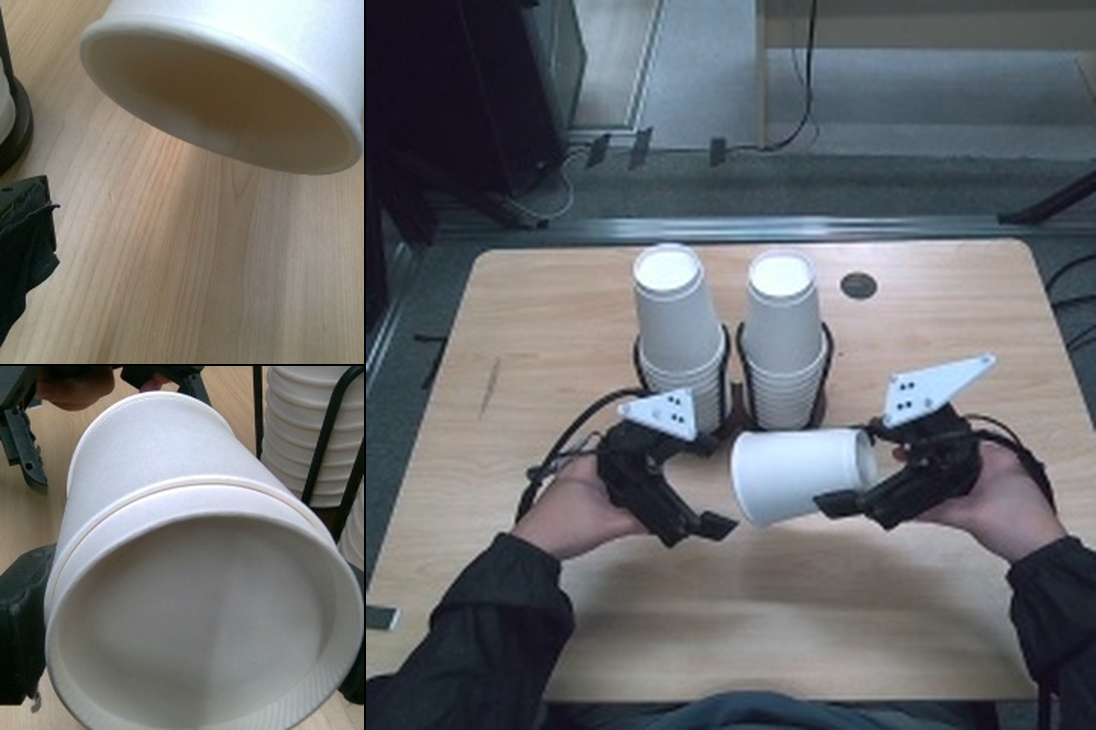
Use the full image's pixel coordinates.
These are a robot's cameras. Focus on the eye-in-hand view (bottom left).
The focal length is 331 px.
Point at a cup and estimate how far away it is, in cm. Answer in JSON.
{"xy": [199, 593], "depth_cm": 6.6}
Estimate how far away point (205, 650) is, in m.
0.072
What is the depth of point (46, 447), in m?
0.406
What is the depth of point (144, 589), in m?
0.066
